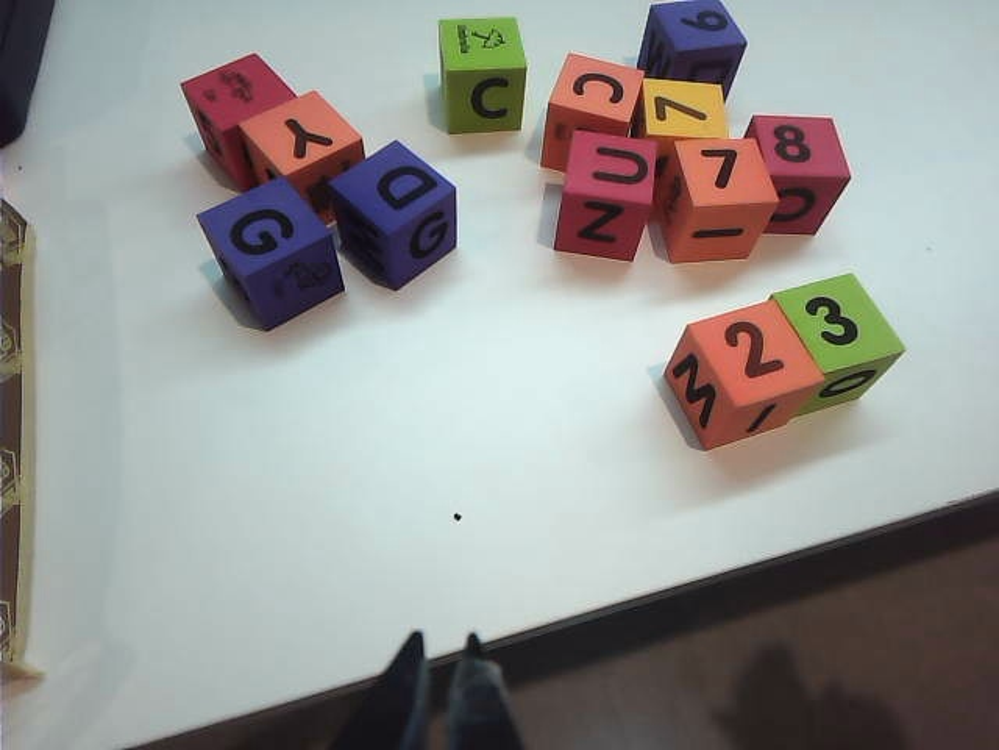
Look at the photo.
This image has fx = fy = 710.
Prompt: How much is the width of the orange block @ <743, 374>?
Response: The orange block @ <743, 374>: about 2.6 inches.

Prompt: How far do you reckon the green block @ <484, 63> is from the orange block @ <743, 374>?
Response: Somewhere around 10.1 inches.

